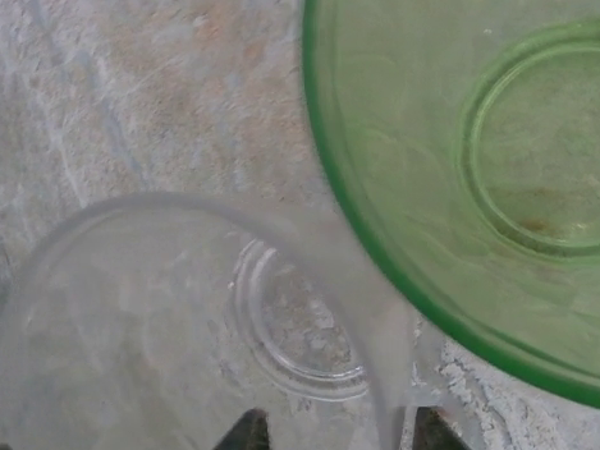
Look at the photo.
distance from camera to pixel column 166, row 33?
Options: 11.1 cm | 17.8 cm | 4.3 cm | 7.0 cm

17.8 cm

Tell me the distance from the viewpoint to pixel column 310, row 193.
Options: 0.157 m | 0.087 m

0.157 m

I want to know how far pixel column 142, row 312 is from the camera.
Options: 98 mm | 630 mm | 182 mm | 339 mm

182 mm

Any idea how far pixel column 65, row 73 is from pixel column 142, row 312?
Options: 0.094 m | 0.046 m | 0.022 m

0.094 m

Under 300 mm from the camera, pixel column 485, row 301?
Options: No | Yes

Yes

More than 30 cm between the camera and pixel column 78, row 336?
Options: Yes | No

No

